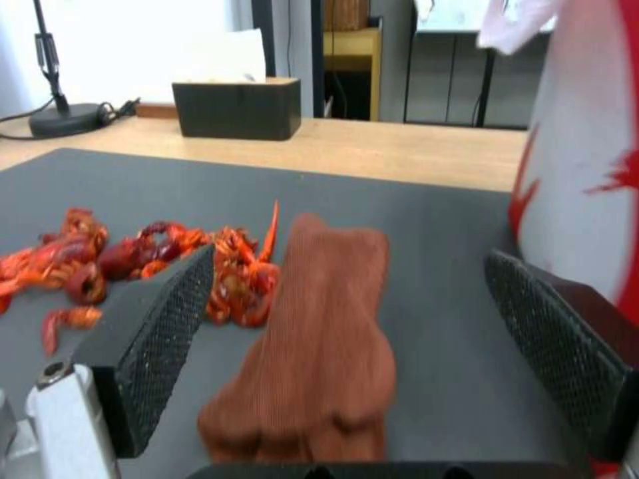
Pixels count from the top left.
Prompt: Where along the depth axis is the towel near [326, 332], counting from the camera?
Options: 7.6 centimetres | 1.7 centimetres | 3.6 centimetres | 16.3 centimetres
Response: 16.3 centimetres

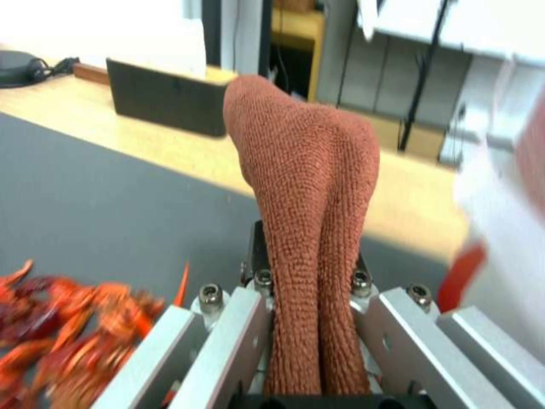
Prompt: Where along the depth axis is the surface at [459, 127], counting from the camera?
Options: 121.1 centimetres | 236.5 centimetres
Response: 236.5 centimetres

